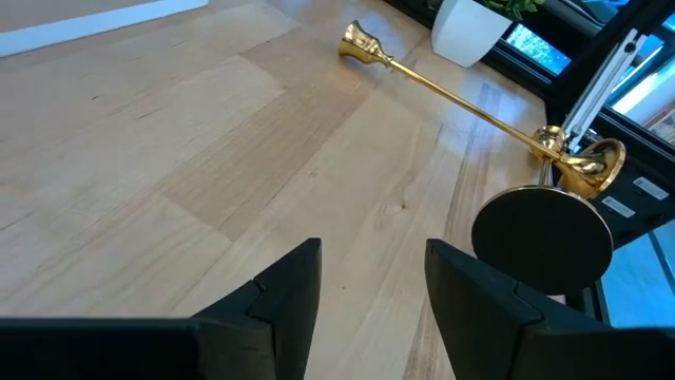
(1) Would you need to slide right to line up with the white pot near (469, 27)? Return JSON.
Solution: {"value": true}
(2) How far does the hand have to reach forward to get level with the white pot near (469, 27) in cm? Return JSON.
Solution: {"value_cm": 32.9}
